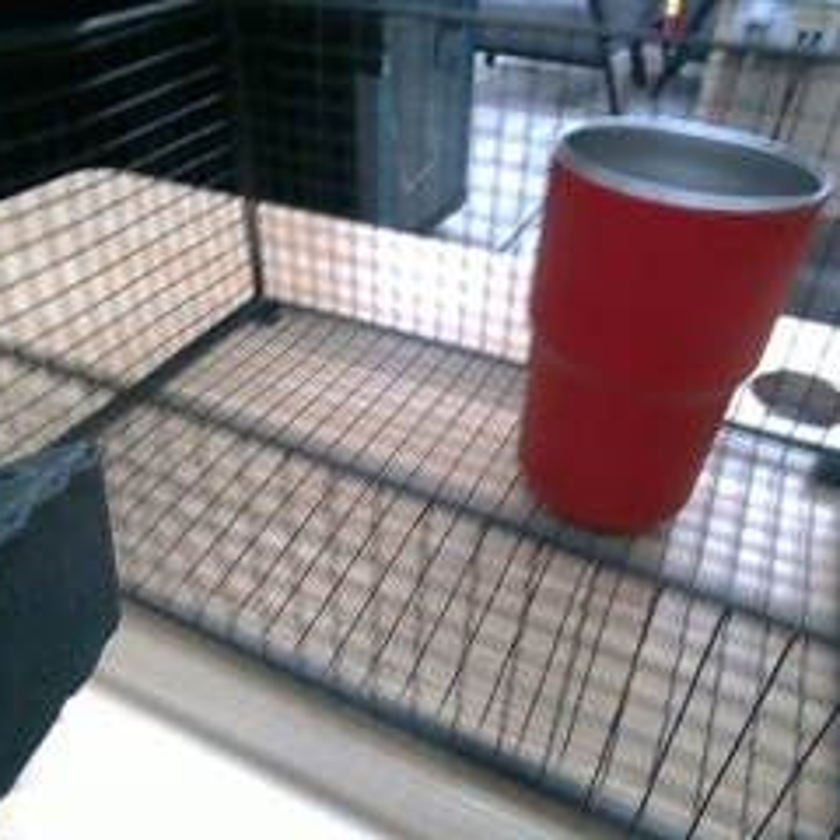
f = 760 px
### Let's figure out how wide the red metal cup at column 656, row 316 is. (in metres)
0.076 metres

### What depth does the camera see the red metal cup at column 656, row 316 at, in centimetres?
22.6 centimetres

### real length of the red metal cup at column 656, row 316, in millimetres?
149 millimetres

